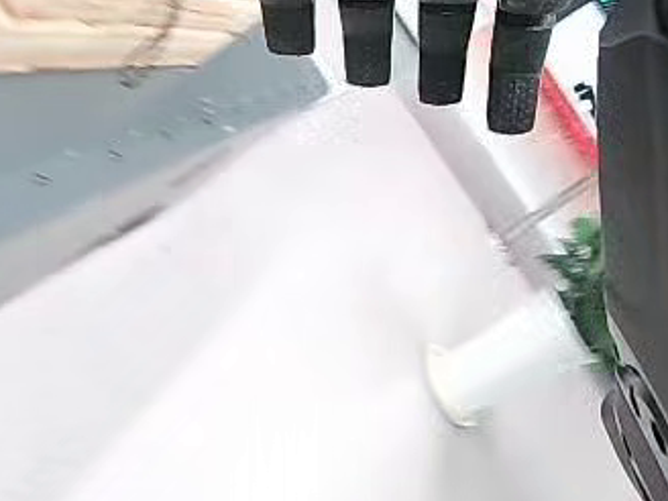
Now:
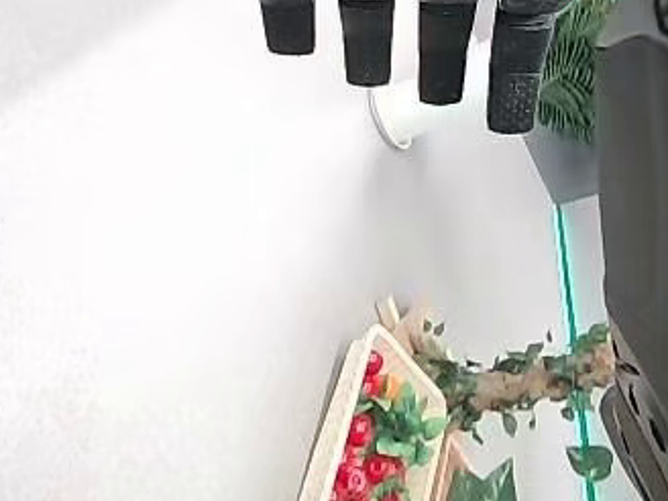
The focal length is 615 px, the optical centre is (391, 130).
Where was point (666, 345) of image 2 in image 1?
on the gripper
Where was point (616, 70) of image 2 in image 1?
on the gripper
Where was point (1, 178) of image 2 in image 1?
out of view
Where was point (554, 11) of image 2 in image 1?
on the gripper
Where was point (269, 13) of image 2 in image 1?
on the gripper
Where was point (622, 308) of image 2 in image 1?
on the gripper
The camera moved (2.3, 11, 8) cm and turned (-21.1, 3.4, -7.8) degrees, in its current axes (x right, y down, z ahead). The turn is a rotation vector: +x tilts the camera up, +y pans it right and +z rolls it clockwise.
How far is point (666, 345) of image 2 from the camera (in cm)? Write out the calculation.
Match in image 1: it moves with the camera, so can't triangulate
Estimated depth ≈ 7.1 cm
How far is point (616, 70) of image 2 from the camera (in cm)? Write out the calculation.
Match in image 1: it moves with the camera, so can't triangulate
Estimated depth ≈ 7.3 cm
